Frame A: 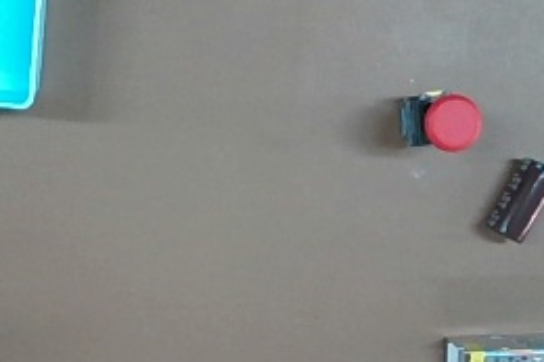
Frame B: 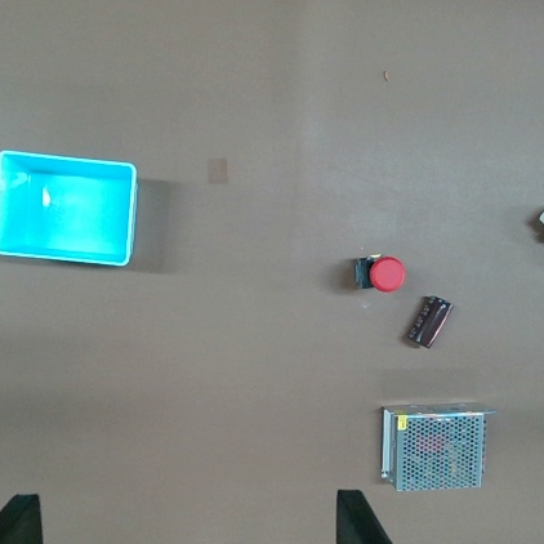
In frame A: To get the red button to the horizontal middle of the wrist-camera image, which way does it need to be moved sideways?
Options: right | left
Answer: left
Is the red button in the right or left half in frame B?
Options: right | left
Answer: right
